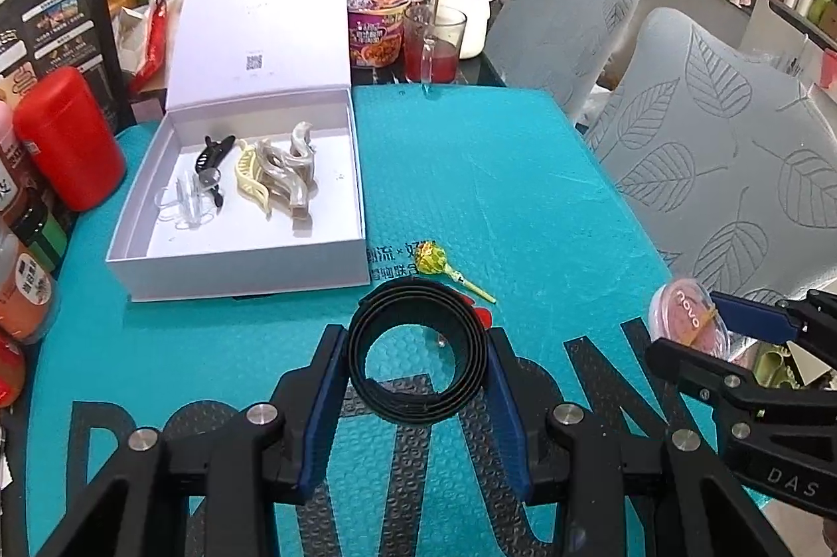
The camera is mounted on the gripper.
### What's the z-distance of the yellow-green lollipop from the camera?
13.1 inches

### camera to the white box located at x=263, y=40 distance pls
16.6 inches

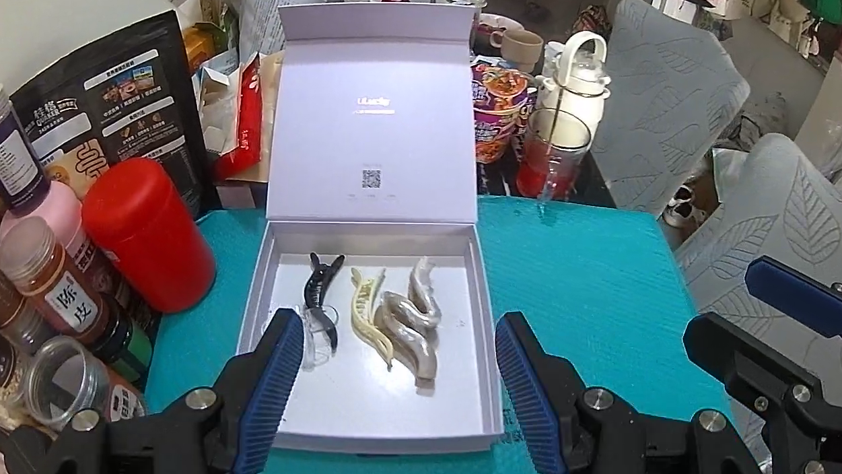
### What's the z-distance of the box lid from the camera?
17.4 inches

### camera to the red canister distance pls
12.4 inches

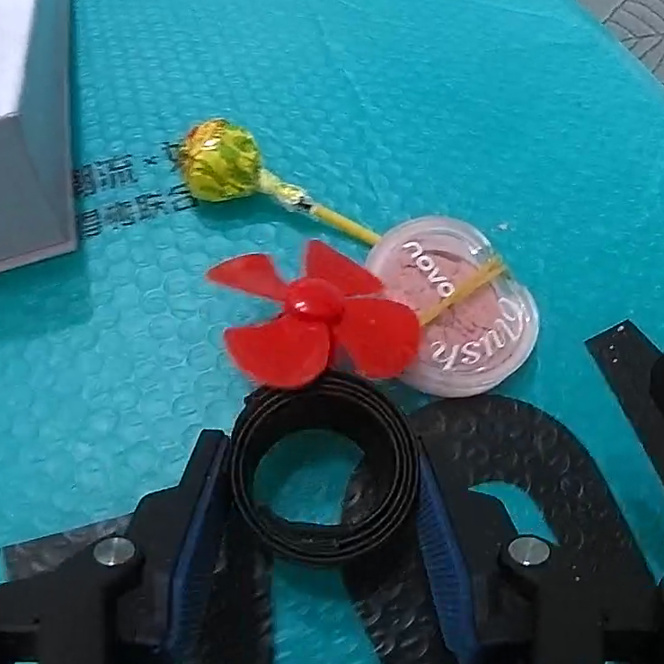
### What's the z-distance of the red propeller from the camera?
4.9 inches

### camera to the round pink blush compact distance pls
5.9 inches

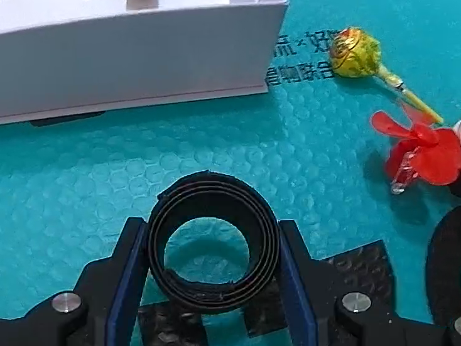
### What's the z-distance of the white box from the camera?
5.5 inches

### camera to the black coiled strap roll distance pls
4.6 inches

